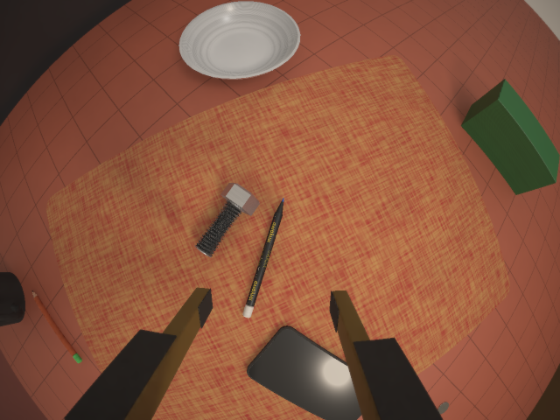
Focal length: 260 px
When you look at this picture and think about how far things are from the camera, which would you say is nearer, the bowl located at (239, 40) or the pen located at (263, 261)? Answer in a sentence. Between the pen located at (263, 261) and the bowl located at (239, 40), the nearer to the camera turns out to be the pen.
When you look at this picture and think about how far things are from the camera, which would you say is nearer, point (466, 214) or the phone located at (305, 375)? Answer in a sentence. Between the phone located at (305, 375) and point (466, 214), the nearer to the camera turns out to be the phone located at (305, 375).
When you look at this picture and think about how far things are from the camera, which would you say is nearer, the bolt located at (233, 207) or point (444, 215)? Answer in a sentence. Between point (444, 215) and the bolt located at (233, 207), the nearer to the camera turns out to be the bolt located at (233, 207).
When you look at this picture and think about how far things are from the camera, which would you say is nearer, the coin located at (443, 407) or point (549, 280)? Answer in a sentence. Between point (549, 280) and the coin located at (443, 407), the nearer to the camera turns out to be the coin located at (443, 407).
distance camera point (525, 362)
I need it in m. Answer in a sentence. In camera coordinates, point (525, 362) has a depth of 0.242m.
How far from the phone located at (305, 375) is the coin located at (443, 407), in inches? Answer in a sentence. Taking depth into account, the coin located at (443, 407) and the phone located at (305, 375) are 8.4in apart.
